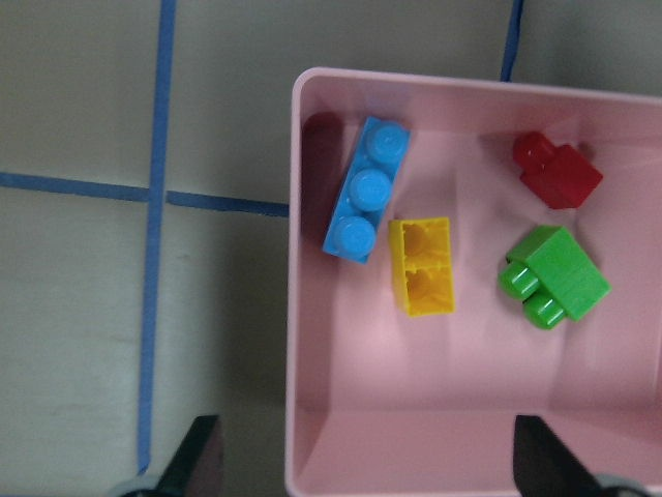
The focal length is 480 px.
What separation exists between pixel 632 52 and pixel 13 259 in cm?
46.2

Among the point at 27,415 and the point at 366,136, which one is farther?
the point at 27,415

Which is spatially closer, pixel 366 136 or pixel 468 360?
pixel 366 136

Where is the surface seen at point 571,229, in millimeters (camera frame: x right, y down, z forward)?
(177, -14, 369)

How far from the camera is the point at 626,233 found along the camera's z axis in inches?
14.76

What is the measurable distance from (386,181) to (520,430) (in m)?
0.19

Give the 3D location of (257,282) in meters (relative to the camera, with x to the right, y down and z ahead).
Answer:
(-0.060, 0.025, 0.350)

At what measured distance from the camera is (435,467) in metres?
0.29

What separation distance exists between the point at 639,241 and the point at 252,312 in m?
0.30

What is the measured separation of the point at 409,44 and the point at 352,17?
43 mm

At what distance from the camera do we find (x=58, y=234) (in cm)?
32.8

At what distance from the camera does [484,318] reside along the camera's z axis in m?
0.38

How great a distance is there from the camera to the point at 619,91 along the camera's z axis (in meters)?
0.35

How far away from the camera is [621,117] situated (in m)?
0.29

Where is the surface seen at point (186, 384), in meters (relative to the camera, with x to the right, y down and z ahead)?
(-0.113, 0.101, 0.357)

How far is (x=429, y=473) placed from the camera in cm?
28.5

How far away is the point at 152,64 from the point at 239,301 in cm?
17.0

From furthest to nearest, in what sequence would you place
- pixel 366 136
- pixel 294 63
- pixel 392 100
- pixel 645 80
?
1. pixel 645 80
2. pixel 294 63
3. pixel 366 136
4. pixel 392 100

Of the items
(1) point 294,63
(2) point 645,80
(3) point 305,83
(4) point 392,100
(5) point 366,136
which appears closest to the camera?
(3) point 305,83

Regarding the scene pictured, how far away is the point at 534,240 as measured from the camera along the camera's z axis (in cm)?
34.6

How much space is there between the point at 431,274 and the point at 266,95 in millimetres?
166

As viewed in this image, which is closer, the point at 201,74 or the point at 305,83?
the point at 305,83

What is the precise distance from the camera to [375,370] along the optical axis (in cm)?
37.2
